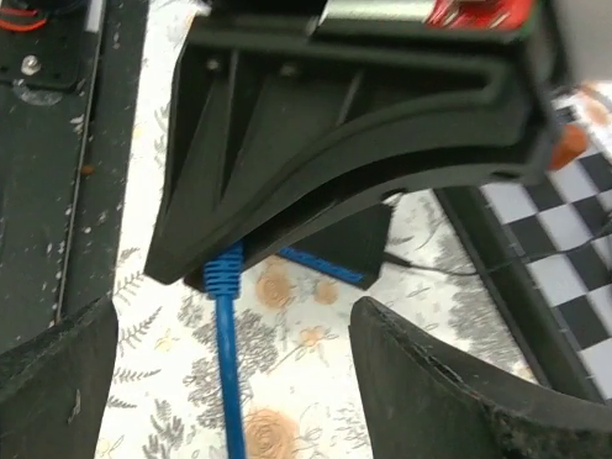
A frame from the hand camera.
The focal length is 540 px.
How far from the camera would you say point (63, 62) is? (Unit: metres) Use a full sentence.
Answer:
Looking through the camera, point (63, 62) is about 0.414 metres away.
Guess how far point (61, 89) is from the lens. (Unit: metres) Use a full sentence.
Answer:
Point (61, 89) has a depth from the camera of 0.406 metres.
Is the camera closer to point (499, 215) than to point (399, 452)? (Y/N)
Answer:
N
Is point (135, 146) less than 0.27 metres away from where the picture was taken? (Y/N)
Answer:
N
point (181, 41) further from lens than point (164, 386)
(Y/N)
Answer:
Y
